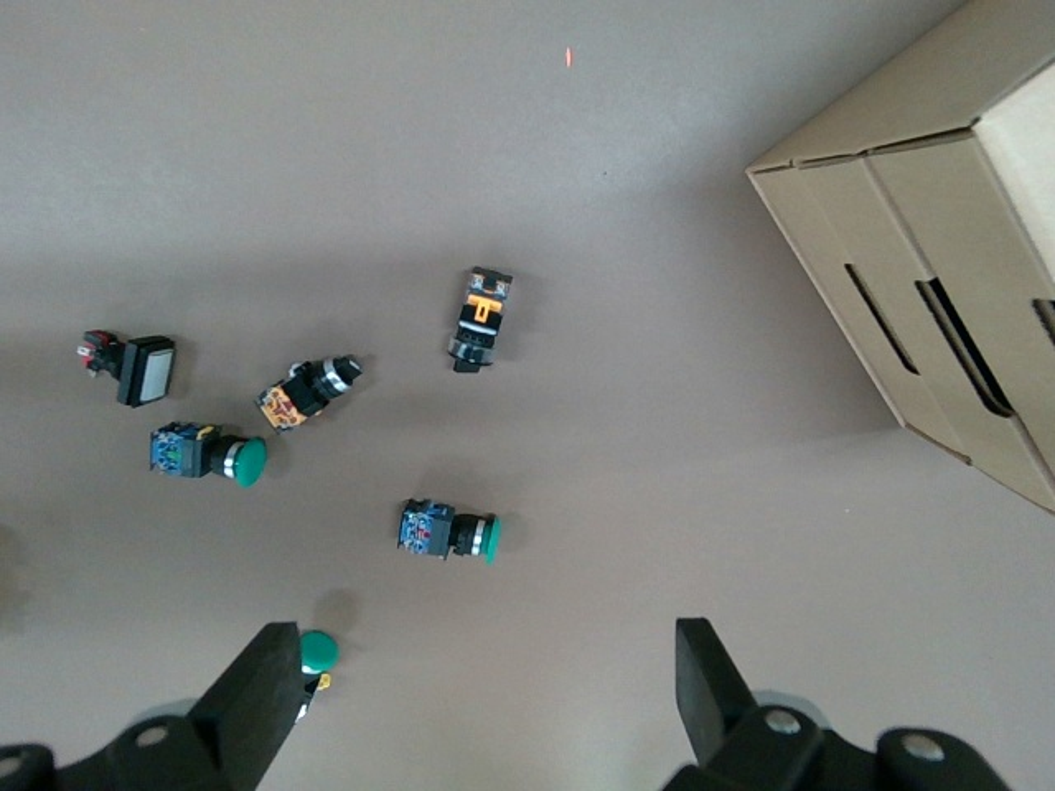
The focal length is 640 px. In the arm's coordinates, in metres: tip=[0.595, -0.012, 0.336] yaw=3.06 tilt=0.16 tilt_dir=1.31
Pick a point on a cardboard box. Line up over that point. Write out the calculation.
Cardboard box: pixel (922, 246)
Where the gripper would land: (524, 356)
Gap right in the picture: about 0.192 m
Gap up in the picture: about 0.089 m
Picture right, in the arm's axes = (cos(yaw), sin(yaw)) = (cos(3.06), sin(3.06)) = (-0.997, 0.082)
Picture up, in the arm's axes = (-sin(yaw), cos(yaw)) = (-0.082, -0.997)
Move = gap right * picture right + gap up * picture up = 0.192 * (-0.997, 0.082) + 0.089 * (-0.082, -0.997) = (-0.199, -0.073) m
New position = tip + move = (0.595, -0.012) + (-0.199, -0.073) = (0.396, -0.085) m
Length of the move = sqrt((-0.199)^2 + (-0.073)^2) = 0.212 m
Already lined up (within 0.02 m)? 0.212 >= 0.02, so no
